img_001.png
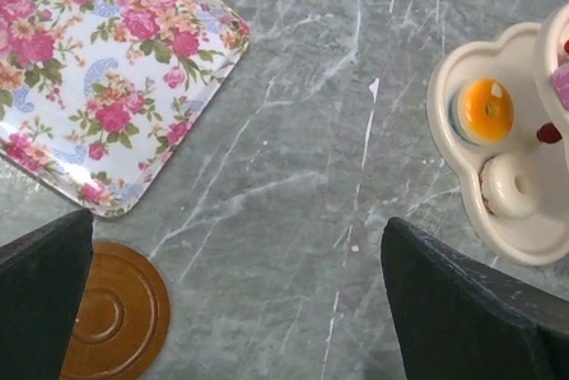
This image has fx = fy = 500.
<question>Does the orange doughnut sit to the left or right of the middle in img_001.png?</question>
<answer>right</answer>
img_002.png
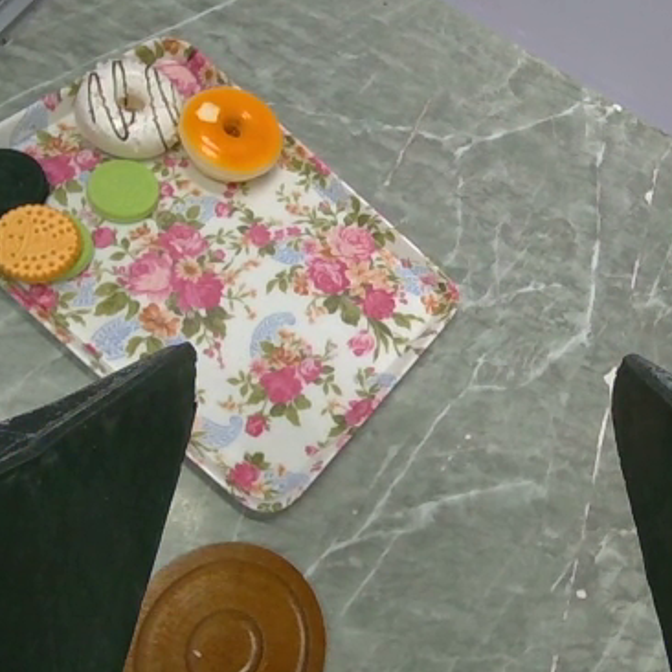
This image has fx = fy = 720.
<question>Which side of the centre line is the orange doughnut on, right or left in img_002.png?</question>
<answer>left</answer>
